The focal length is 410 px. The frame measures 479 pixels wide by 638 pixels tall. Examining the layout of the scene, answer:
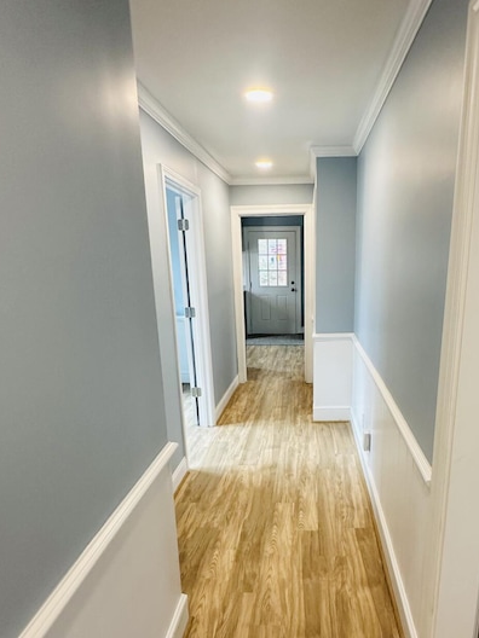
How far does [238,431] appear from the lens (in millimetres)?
3658

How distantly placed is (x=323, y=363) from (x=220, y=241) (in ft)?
5.53

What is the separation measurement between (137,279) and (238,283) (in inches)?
140

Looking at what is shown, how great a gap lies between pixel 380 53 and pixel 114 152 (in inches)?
52.8

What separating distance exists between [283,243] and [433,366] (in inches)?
266

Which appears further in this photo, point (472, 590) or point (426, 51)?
point (426, 51)

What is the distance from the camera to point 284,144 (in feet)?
10.9

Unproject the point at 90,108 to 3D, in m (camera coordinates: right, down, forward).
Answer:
(-0.35, -0.51, 1.12)

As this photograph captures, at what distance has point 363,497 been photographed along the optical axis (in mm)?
2431

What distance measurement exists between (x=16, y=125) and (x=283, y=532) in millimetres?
2145

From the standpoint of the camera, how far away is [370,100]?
7.69 ft

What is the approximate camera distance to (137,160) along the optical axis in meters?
1.41

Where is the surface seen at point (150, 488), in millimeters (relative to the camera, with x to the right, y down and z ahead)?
(-282, 564, 1333)

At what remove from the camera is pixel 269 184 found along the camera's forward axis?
4757 mm

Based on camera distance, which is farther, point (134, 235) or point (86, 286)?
point (134, 235)

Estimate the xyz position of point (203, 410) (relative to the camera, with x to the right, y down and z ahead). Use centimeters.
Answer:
(-31, 88, 384)

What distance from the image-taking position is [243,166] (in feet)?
13.6

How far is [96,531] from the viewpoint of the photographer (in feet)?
3.37

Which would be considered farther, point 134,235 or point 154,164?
point 154,164

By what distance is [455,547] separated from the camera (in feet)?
3.43

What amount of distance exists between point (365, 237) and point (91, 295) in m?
2.18

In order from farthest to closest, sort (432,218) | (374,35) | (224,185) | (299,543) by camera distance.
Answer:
(224,185) > (299,543) > (374,35) > (432,218)

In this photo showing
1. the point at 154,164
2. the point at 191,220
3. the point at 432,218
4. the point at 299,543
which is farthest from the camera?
the point at 191,220
